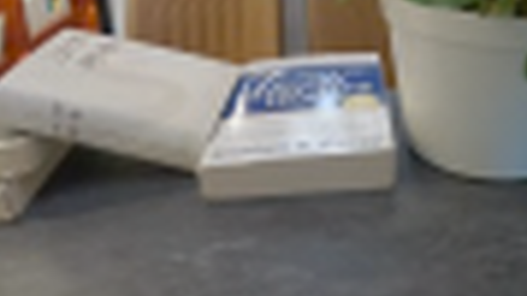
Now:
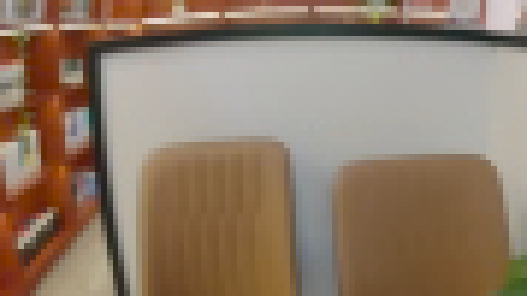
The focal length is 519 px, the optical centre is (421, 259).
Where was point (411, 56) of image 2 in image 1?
out of view
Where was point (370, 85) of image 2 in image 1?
out of view
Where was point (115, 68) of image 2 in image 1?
out of view
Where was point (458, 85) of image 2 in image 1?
out of view
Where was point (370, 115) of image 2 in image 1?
out of view
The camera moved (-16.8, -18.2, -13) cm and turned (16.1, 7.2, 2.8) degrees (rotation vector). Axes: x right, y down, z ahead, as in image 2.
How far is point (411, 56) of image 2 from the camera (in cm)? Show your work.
In image 1: out of view, so can't triangulate
Depth by eye ~ 134.7 cm
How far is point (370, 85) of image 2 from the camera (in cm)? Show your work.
In image 1: out of view, so can't triangulate
Depth by eye ~ 135.1 cm
